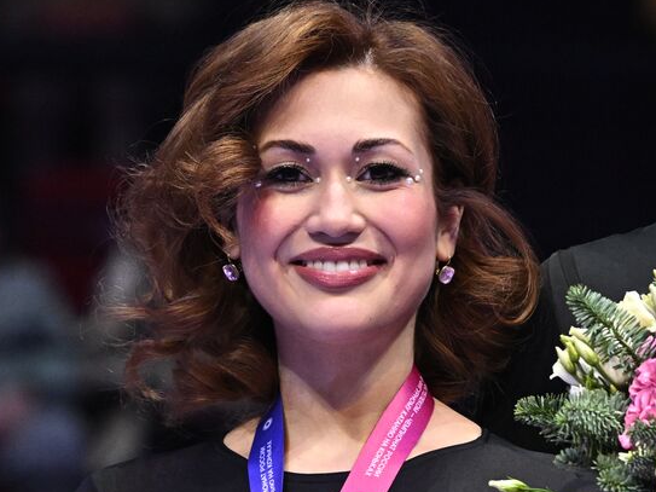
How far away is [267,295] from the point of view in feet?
17.3

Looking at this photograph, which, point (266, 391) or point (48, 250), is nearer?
point (266, 391)

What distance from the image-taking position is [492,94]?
321 inches

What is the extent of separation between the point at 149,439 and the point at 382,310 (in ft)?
20.0

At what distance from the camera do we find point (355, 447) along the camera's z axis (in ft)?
17.6

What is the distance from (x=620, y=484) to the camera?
4.38 meters

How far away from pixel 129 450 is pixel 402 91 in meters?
6.10

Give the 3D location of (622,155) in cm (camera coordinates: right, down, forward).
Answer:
(93, -29, 1293)

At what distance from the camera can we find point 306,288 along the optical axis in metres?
5.21

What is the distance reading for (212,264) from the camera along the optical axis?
5.67 meters

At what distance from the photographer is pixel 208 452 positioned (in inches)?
216

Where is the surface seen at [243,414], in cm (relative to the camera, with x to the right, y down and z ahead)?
(-12, 24, 578)

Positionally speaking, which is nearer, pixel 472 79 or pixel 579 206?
pixel 472 79

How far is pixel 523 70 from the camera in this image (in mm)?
10386

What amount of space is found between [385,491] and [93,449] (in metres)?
6.50

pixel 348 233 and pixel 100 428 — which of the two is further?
pixel 100 428

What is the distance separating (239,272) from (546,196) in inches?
293

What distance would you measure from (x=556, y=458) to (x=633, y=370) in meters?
0.19

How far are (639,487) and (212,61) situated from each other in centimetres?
133

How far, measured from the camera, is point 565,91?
13272mm

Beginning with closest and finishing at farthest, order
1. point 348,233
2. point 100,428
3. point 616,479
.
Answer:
point 616,479
point 348,233
point 100,428

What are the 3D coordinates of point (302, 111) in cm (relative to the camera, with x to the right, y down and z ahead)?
(-3, -17, 534)

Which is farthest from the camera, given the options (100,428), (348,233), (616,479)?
(100,428)
